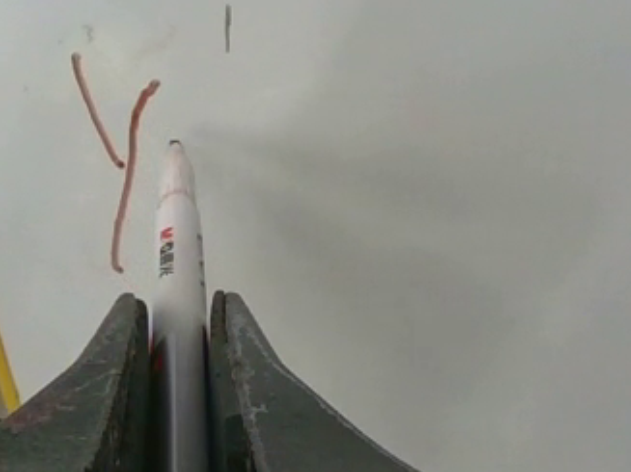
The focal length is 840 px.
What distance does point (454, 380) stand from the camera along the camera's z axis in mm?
229

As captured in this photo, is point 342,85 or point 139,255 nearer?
point 342,85

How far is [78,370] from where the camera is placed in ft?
0.34

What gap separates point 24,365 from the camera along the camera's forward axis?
269 mm

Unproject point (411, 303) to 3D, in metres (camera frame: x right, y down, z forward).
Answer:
(0.024, 0.017, 0.222)

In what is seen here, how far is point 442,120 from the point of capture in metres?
0.20

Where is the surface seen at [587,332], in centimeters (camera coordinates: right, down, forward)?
(6.5, 2.3, 21.3)

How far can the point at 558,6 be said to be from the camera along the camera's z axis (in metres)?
0.18

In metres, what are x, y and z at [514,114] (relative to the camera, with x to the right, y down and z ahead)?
(0.043, -0.027, 0.192)

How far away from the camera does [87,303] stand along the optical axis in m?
0.25

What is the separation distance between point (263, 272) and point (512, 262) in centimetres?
6.4

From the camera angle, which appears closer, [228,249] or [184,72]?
[184,72]

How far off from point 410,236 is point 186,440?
125 mm

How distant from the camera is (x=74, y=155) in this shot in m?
0.23

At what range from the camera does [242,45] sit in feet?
0.65

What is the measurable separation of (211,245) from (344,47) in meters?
0.07

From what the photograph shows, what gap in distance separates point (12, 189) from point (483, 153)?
0.438 feet

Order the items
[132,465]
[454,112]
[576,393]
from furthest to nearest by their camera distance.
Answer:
[576,393], [454,112], [132,465]

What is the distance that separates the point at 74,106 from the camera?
0.718 ft

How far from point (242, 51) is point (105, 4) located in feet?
0.12

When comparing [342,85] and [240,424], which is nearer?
[240,424]

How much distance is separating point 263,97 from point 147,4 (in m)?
0.04

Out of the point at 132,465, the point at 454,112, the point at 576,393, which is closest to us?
the point at 132,465
